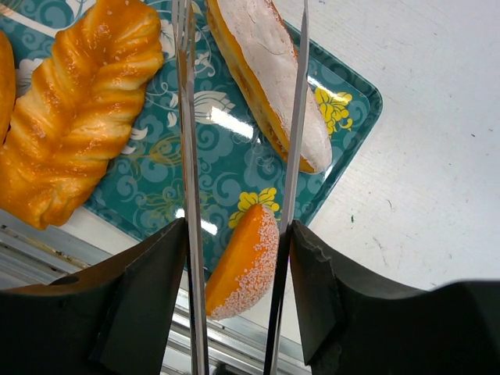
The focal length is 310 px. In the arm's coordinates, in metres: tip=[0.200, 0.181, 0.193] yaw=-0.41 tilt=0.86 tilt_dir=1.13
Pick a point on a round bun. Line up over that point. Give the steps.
Round bun: pixel (240, 280)
Where the gripper would land: (236, 203)
Offset right in the picture ≈ 0.004 m
Offset up in the picture ≈ -0.064 m
Picture right, in the arm's axes = (cos(yaw), sin(yaw)) = (cos(-0.41), sin(-0.41)) = (0.917, -0.399)
Picture up, in the arm's axes = (-sin(yaw), cos(yaw)) = (0.399, 0.917)
Move = offset right × picture right + offset up × picture up = 0.004 × (0.917, -0.399) + (-0.064) × (0.399, 0.917) = (-0.022, -0.060) m
Target = tip + move = (0.200, 0.181) + (-0.022, -0.060) = (0.178, 0.121) m
Distance to move = √((-0.022)² + (-0.060)²) = 0.064 m
Lined up before moving (within 0.02 m)? 0.064 ≥ 0.02, so no
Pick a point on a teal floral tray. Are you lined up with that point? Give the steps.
Teal floral tray: pixel (137, 197)
Where the gripper would land: (236, 203)
Offset right in the picture ≈ -0.103 m
Offset up in the picture ≈ 0.006 m
Picture right, in the arm's axes = (cos(yaw), sin(yaw)) = (cos(-0.41), sin(-0.41)) = (0.917, -0.399)
Picture up, in the arm's axes = (-sin(yaw), cos(yaw)) = (0.399, 0.917)
Move = offset right × picture right + offset up × picture up = -0.103 × (0.917, -0.399) + 0.006 × (0.399, 0.917) = (-0.092, 0.047) m
Target = tip + move = (0.200, 0.181) + (-0.092, 0.047) = (0.108, 0.228) m
Distance to move = √((-0.092)² + 0.047²) = 0.103 m
Lined up (within 0.02 m)? 0.103 ≥ 0.02, so no
